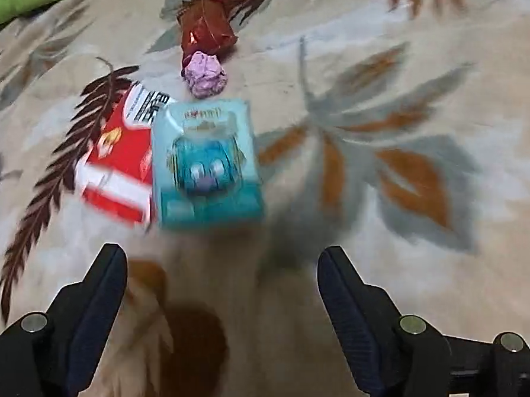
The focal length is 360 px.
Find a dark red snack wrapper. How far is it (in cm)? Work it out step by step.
Location: (206, 31)
Opposite edges: (181, 38), (227, 19)
Span in the image = √((227 - 181)² + (38 - 19)²) = 50 px
Actual span ≈ 3.5 cm
Distance from the camera = focal length × actual span / span in the image = 360 × 3.5 / 50 = 25.2 cm
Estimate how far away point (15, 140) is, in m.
0.302
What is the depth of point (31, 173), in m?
0.278
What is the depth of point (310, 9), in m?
0.251
